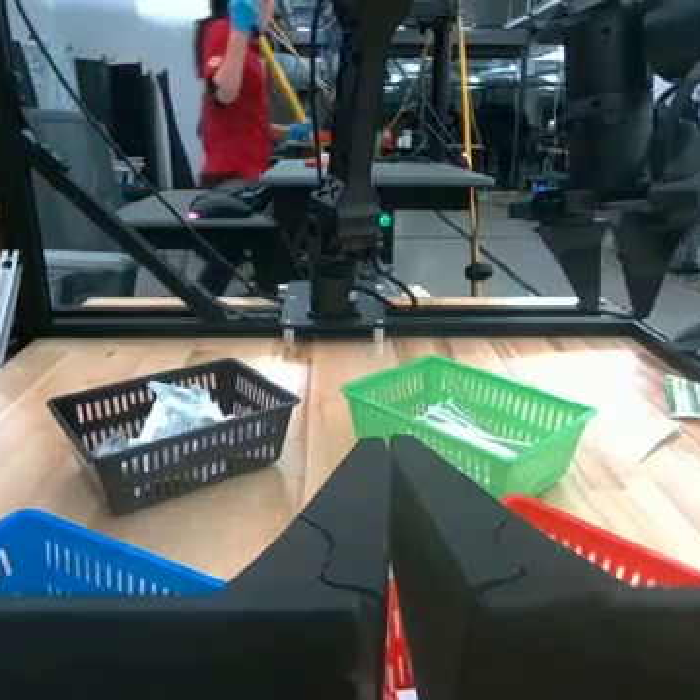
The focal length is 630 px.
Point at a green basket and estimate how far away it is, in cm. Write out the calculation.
Location: (524, 415)
Edge pixels: (348, 383), (568, 461)
Apparent span = √((568 − 348)² + (461 − 383)²) = 233 px
Real span ≈ 16.9 cm
Distance from the camera = focal length × real span ÷ apparent span = 630 × 16.9 ÷ 233 = 45.7 cm
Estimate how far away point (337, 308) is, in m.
0.771
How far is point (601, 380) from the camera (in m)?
0.647
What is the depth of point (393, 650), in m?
0.274
